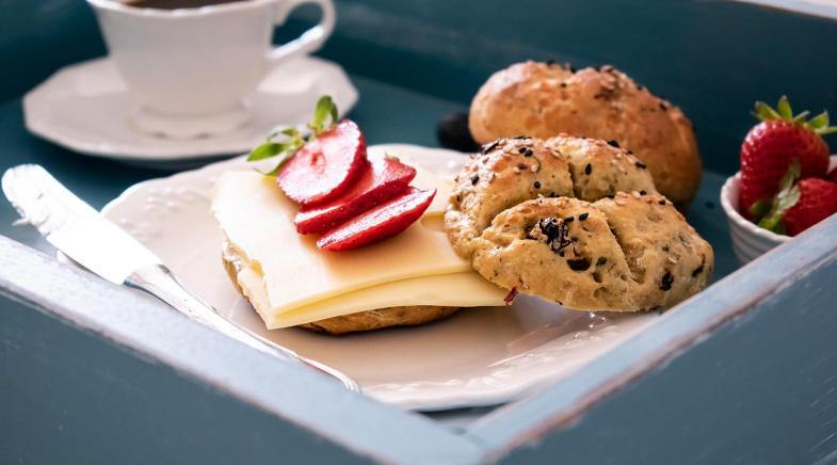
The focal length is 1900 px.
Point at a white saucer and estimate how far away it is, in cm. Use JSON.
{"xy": [110, 111], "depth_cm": 90.0}
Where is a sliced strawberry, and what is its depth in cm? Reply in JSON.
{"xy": [358, 195], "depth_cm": 68.6}
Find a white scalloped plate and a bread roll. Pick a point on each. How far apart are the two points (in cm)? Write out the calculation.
White scalloped plate: at (395, 353), depth ≈ 65.2 cm
Bread roll: at (592, 118), depth ≈ 75.9 cm
Offset across the image ≈ 11.6 cm
Depth offset = 75.9 − 65.2 = 10.7 cm
Straight-line distance = √(offset across the image² + depth offset²) = √(11.6² + 10.7²) = 15.8 cm
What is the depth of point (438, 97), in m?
0.911
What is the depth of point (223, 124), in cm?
86.8
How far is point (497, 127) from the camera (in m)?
0.773
